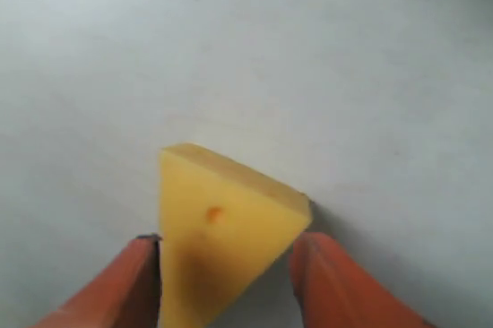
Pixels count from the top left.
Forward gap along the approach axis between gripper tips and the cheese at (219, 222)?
2.0 centimetres.
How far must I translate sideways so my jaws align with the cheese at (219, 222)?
Left: 0.4 centimetres.
